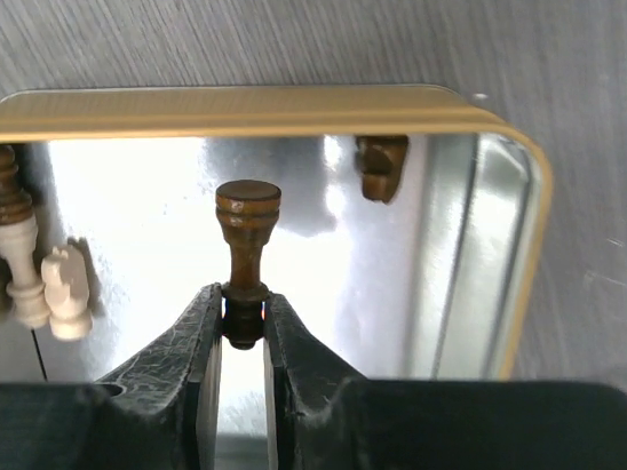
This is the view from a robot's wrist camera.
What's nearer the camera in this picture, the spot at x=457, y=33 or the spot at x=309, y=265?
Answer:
The spot at x=457, y=33.
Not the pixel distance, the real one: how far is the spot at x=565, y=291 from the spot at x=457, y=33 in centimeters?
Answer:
Around 11.9 cm.
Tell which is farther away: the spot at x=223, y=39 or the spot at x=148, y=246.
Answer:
The spot at x=148, y=246.
